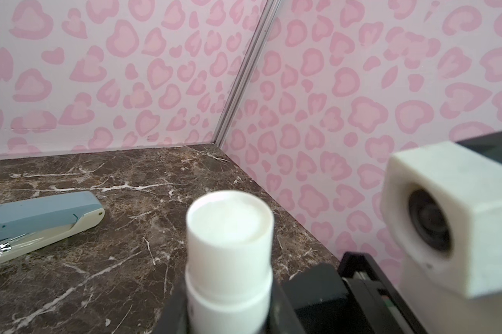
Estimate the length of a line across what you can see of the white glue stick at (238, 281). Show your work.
Actual span ≈ 2.4 cm
Endpoints: (185, 281), (272, 282)
Apparent span = √((272 − 185)² + (282 − 281)²) = 87 px
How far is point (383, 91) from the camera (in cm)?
62.0
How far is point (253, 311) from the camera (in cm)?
6.8
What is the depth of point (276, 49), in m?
0.793
